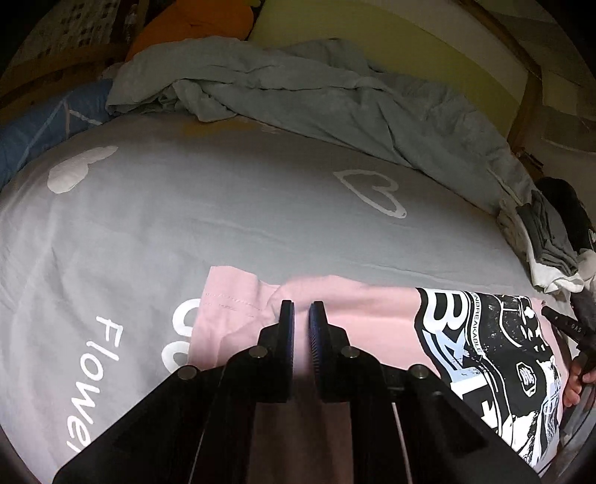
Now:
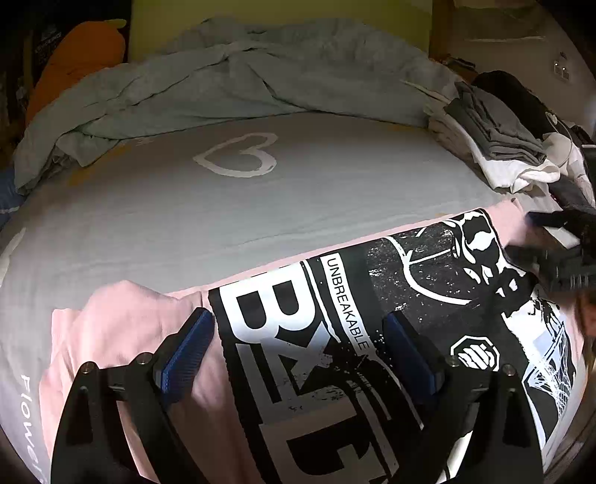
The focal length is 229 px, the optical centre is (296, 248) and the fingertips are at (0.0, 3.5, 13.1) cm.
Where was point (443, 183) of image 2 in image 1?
[505, 271]
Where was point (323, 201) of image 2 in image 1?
[447, 258]
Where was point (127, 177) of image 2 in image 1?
[270, 158]
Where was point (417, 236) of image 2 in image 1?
[502, 298]
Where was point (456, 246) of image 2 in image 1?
[519, 309]
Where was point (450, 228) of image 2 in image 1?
[515, 298]
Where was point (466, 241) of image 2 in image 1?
[523, 309]
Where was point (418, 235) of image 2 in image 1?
[501, 297]
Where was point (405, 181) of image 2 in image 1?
[488, 260]
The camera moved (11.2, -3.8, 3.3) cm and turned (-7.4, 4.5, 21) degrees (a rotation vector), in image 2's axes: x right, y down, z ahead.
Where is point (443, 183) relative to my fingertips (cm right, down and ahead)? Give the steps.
Match in image 1: (505, 271)
Lens distortion: too large to triangulate
Depth ≈ 22.1 cm
Right of the camera ≈ 17.4 cm
Down from the camera ≈ -7.6 cm
From the fingertips = (right, down, depth) − fingertips = (17.4, -7.6, 22.1) − (0.0, 3.5, 13.1) = (17.4, -11.1, 9.0) cm
Is that point where the fingertips would close? no
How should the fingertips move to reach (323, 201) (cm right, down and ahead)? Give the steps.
Match in image 1: (447, 258)
Lens distortion: too large to triangulate
Depth ≈ 18.1 cm
Right of the camera = (x − centre x) × depth / focal length = (323 − 296) × 18.1 / 229 = 2.1 cm
Down from the camera = (y − centre y) × depth / focal length = (201 − 248) × 18.1 / 229 = -3.7 cm
From the fingertips = (right, down, depth) − fingertips = (2.1, -3.7, 18.1) − (0.0, 3.5, 13.1) = (2.1, -7.2, 5.0) cm
Is that point where the fingertips would close? no
